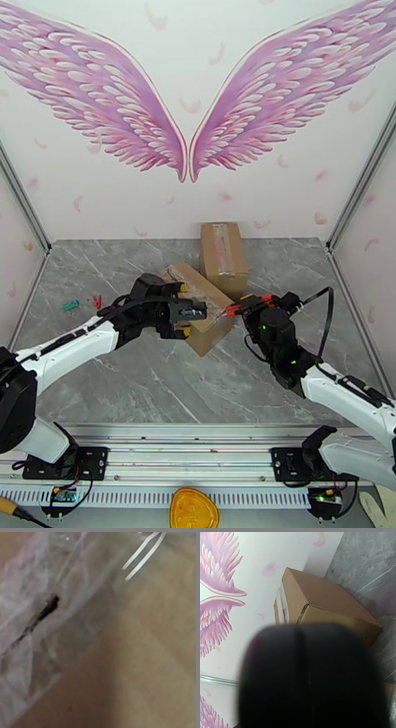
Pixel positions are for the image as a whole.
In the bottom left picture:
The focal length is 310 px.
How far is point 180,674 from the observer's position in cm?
7.2

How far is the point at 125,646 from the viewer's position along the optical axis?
0.264ft

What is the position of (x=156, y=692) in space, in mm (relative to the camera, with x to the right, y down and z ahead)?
(15, 15, 74)

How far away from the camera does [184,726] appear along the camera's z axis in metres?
0.069

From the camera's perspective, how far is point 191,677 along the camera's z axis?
0.232ft

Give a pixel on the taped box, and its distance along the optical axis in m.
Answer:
(115,684), 0.080 m

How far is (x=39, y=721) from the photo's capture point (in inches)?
3.45

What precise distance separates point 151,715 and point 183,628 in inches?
0.86

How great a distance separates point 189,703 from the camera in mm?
70

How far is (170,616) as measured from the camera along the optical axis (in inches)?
3.00

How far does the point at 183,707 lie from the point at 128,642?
0.072 ft

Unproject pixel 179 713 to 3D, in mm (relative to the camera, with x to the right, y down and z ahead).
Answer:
(20, 20, 70)

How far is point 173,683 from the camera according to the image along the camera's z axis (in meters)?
0.073
